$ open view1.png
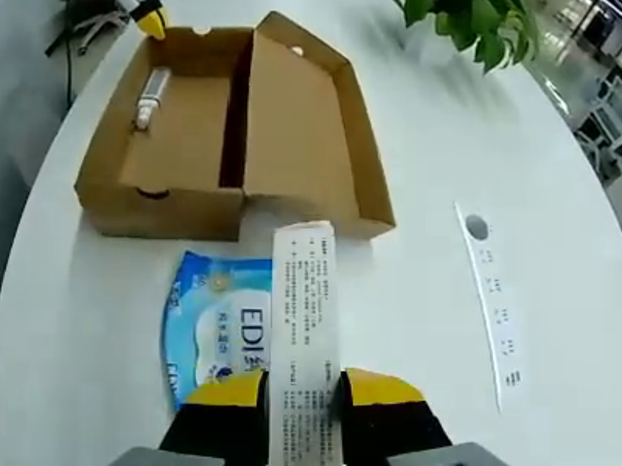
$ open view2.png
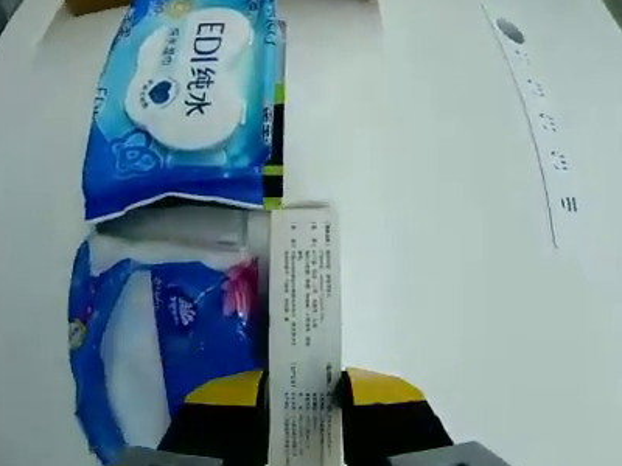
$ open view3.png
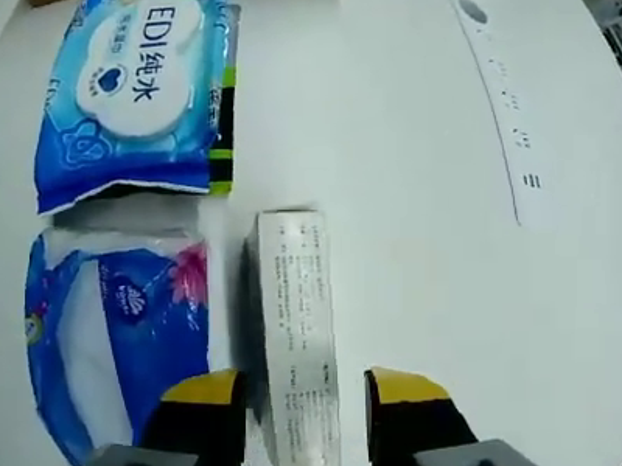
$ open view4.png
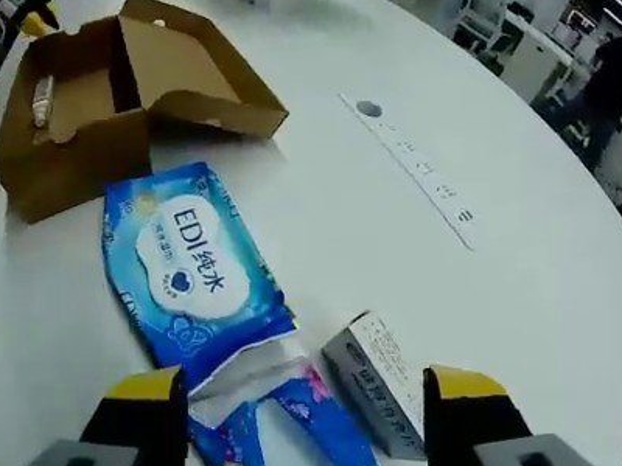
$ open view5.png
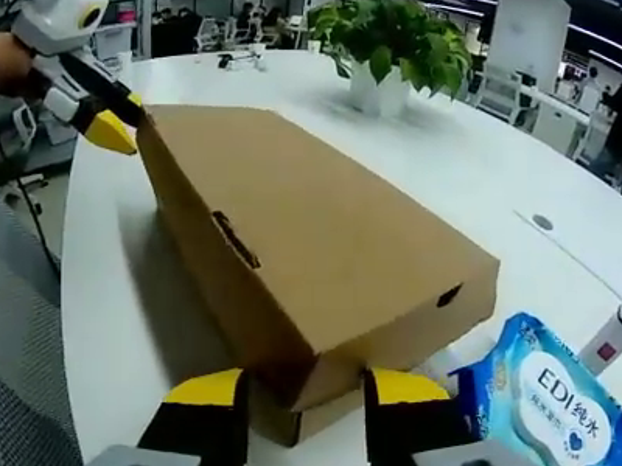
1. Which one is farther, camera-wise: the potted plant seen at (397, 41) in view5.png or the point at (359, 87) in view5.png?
point at (359, 87) in view5.png
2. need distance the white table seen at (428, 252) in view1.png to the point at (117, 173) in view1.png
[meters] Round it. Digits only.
0.38
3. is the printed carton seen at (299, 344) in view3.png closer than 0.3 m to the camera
Yes.
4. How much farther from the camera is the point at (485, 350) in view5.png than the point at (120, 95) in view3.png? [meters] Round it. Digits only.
0.09
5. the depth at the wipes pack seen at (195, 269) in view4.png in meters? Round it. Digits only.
0.23
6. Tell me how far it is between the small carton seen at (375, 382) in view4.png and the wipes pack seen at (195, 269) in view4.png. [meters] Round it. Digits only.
0.15
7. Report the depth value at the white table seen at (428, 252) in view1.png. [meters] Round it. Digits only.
0.38
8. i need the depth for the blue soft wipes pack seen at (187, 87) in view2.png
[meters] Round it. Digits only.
0.16
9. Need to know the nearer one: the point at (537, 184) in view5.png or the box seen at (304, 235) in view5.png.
box seen at (304, 235) in view5.png
